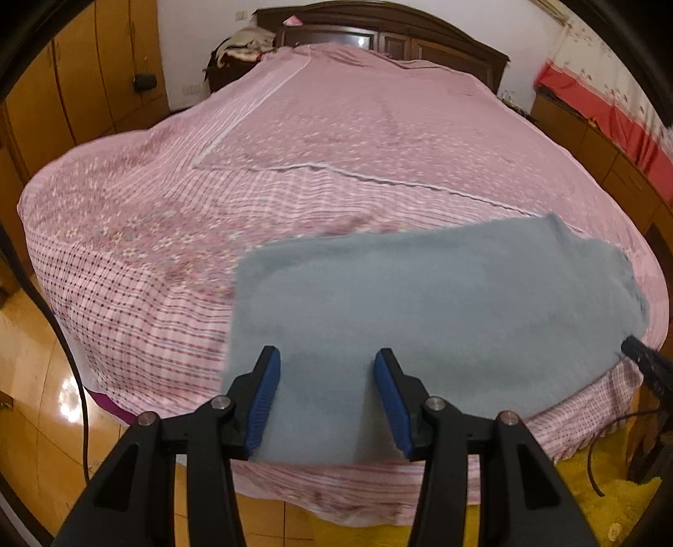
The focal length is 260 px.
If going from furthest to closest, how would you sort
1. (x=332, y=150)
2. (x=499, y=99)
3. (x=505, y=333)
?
(x=499, y=99) > (x=332, y=150) > (x=505, y=333)

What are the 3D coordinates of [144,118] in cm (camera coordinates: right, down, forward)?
(-146.1, -135.4, 133.8)

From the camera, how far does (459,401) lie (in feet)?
0.413

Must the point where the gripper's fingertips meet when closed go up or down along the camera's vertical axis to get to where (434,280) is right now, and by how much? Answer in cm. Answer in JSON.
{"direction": "up", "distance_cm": 4.0}

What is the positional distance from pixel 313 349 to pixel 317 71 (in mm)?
1117

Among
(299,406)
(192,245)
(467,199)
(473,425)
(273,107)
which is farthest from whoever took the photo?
(273,107)

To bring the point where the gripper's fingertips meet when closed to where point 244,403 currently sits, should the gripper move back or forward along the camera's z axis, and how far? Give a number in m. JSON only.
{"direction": "back", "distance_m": 0.055}

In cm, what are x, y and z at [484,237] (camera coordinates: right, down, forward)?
(14.7, -4.6, 20.5)

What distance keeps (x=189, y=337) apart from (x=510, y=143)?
0.722 metres

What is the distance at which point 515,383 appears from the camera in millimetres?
130

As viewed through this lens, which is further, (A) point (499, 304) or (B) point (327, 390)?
(A) point (499, 304)

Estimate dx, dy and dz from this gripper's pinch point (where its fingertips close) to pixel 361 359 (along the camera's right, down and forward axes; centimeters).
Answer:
(2.0, 0.5, 0.6)

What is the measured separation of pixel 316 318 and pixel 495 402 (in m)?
0.127

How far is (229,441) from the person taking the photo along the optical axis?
6.2 cm

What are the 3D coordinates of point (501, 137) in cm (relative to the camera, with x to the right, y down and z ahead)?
(44.0, -37.6, 45.5)

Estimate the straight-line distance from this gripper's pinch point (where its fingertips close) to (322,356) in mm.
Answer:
8

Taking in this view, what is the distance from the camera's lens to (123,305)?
0.438ft

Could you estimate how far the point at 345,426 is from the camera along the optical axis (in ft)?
0.380

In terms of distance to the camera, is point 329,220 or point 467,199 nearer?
point 329,220

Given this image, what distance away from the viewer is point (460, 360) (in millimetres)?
139

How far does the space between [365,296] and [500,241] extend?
0.157 metres

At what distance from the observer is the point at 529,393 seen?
12.4 centimetres

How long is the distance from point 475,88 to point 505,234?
1707 mm

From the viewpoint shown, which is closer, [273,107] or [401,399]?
[401,399]

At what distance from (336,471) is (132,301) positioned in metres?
0.163

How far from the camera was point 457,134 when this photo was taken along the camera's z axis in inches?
15.50

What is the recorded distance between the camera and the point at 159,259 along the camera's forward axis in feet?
0.540
